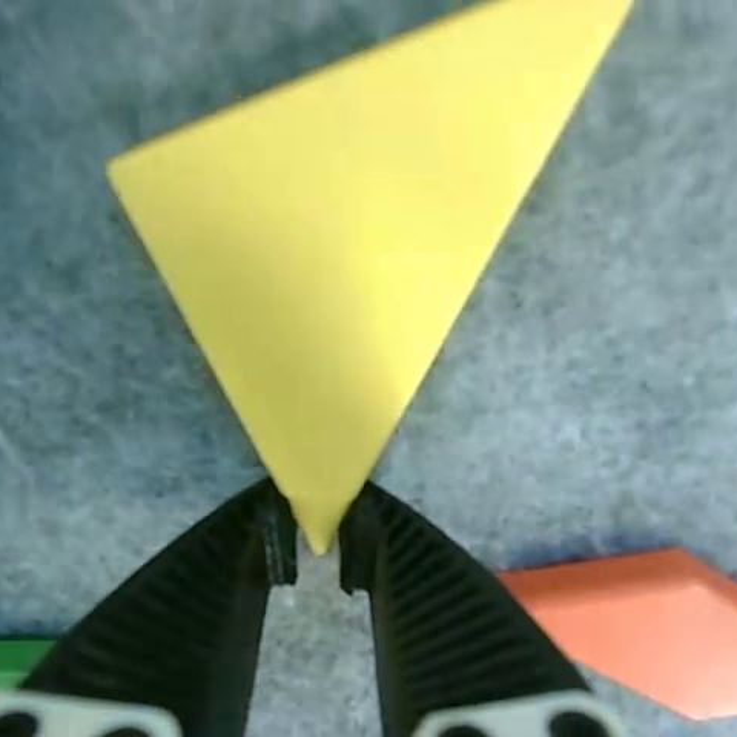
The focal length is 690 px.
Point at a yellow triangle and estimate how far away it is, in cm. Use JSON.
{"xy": [320, 223], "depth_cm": 9.1}
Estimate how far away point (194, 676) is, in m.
0.081
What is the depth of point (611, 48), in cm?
8.8
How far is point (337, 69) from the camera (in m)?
0.085
